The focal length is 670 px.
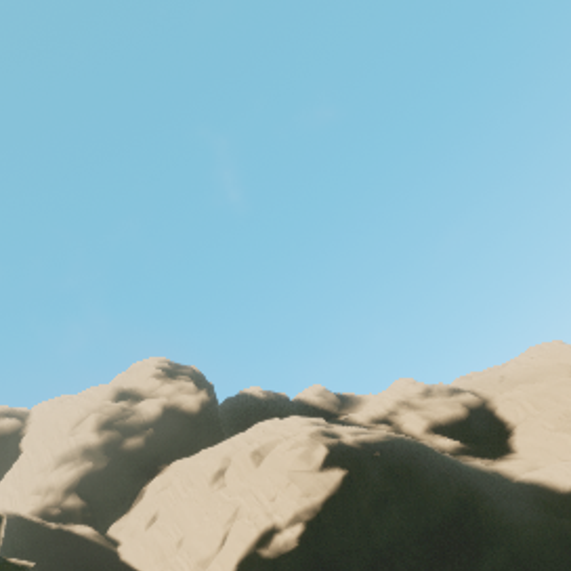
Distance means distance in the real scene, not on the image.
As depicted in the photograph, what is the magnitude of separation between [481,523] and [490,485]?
9248 millimetres

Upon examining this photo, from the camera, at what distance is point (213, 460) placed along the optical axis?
6408 centimetres

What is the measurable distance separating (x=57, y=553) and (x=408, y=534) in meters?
32.7

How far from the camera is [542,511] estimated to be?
70787 millimetres

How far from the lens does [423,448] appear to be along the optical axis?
67.4m

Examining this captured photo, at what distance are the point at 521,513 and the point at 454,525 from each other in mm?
8613

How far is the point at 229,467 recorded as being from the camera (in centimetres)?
6289

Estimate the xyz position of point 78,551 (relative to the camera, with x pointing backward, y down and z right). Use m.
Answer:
(-59.63, 25.40, -19.74)

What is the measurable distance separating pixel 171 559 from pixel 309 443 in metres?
16.4

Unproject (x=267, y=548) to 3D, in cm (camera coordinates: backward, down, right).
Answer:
(-5216, 2132, -163)

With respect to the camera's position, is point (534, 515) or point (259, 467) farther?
point (534, 515)

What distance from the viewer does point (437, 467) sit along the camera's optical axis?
67.1 m

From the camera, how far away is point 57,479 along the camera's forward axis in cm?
6726

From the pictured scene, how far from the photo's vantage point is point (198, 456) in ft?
226

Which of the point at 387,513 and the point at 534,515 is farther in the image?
the point at 534,515

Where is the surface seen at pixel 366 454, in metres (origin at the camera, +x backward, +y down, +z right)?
(-64.07, 16.46, 7.31)

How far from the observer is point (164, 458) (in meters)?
75.8

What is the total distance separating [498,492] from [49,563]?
46.5 metres

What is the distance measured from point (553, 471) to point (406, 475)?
73.3 ft

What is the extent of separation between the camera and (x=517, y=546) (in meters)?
64.2
